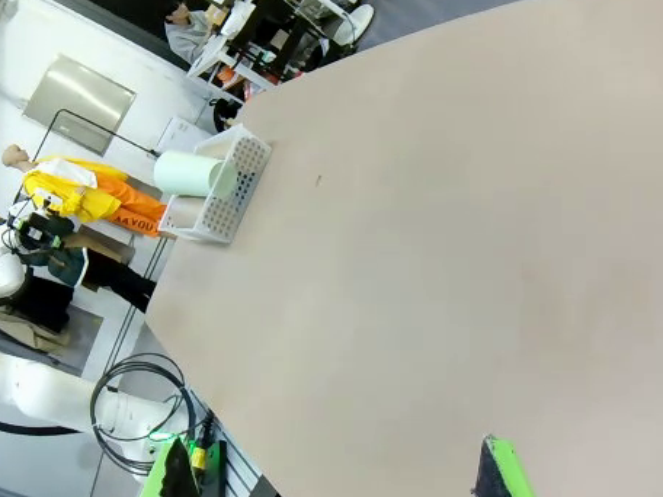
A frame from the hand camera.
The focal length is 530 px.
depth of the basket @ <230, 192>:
85.6 cm
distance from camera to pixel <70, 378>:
93.2 cm
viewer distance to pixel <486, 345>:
38.0 cm
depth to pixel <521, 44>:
49.9 cm
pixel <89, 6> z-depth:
385.3 cm
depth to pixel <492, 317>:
38.9 cm
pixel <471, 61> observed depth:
55.8 cm
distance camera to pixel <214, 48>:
325.7 cm
